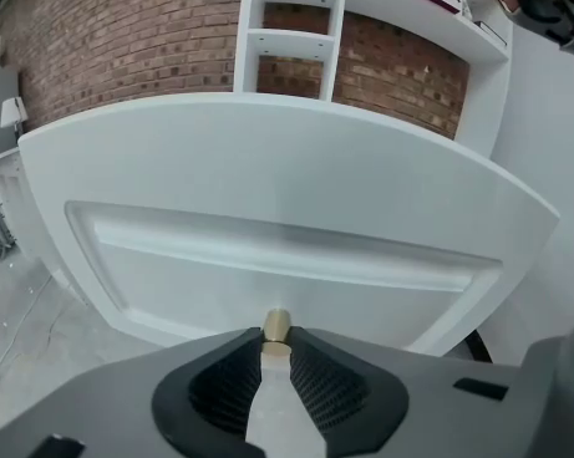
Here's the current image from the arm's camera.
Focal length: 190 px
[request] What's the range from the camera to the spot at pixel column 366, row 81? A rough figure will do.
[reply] around 27 in
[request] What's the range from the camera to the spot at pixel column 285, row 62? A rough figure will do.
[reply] around 26 in
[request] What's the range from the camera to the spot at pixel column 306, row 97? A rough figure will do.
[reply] around 29 in
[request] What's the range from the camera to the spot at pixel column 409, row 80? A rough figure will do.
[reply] around 26 in
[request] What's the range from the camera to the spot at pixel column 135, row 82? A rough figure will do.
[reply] around 26 in
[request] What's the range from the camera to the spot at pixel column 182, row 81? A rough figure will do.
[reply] around 27 in
